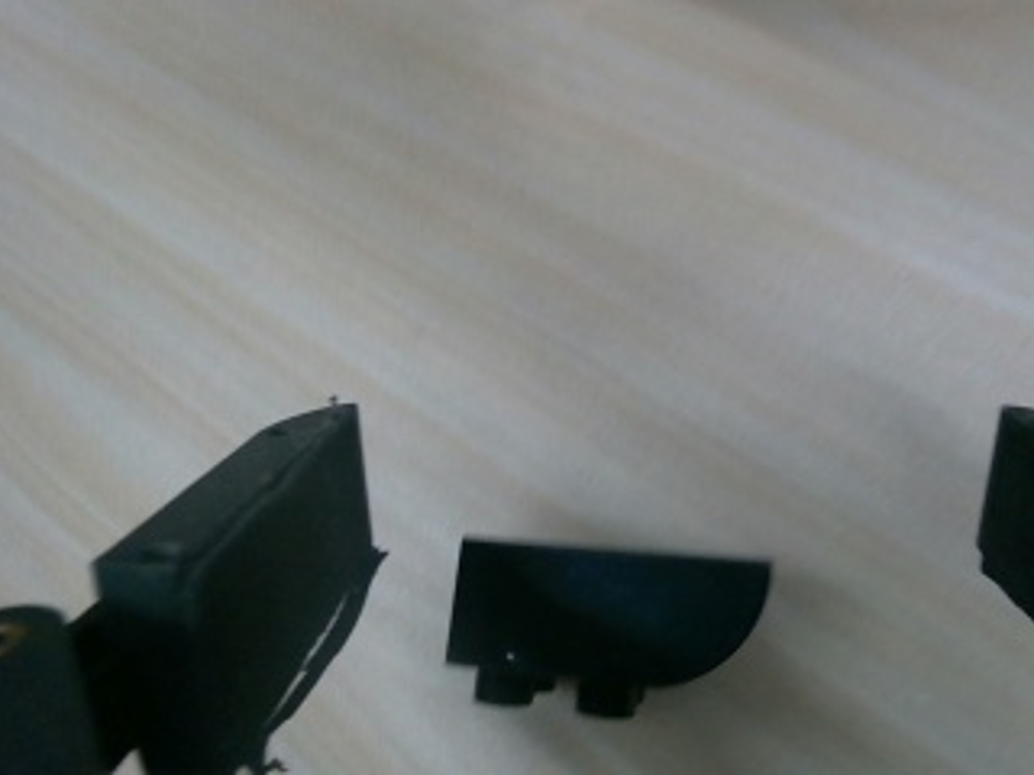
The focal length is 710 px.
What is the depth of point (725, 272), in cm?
15.2
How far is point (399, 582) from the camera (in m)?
0.141
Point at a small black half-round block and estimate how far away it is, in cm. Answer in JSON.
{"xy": [609, 624], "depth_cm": 10.3}
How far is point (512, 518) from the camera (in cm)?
14.2
